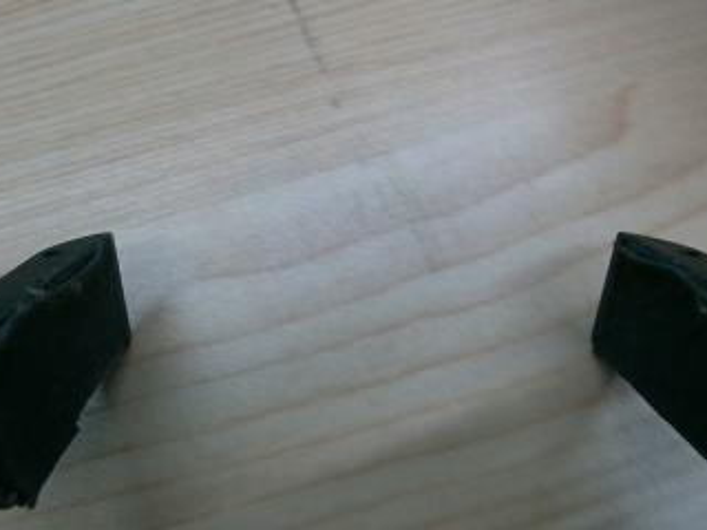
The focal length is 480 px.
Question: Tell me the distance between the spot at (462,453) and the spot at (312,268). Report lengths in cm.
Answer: 4.6 centimeters

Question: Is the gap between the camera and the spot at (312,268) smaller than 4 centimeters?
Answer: no

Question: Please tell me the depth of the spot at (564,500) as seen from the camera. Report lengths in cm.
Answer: 8.6 centimeters

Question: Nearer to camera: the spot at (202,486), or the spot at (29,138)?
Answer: the spot at (202,486)

